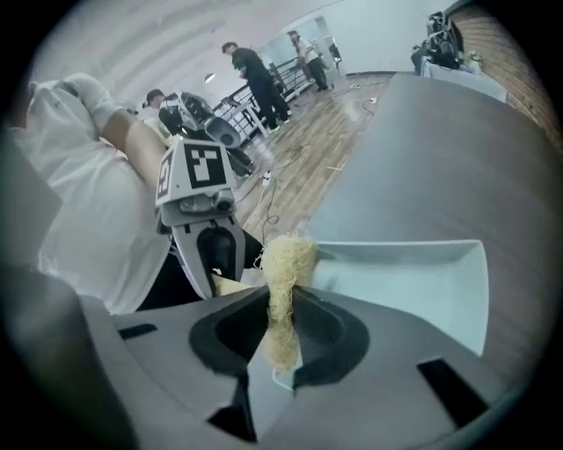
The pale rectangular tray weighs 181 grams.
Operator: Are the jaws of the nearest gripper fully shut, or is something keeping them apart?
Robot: They are closed around a pale yellow fibrous object, which keeps them from shutting completely.
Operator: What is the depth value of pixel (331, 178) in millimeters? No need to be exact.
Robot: 1159
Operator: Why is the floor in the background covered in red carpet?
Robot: It isn't carpeted in red; the floor looks like brown wooden planks.
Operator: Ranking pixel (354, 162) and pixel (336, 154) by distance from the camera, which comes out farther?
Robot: pixel (336, 154)
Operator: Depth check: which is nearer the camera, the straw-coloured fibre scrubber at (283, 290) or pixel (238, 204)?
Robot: straw-coloured fibre scrubber at (283, 290)
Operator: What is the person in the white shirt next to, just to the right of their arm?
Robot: They are next to a gripper device with a black-and-white square marker on it.
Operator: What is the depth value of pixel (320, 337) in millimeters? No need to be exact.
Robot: 67
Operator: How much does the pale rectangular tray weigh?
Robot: The pale rectangular tray weighs 181 grams.
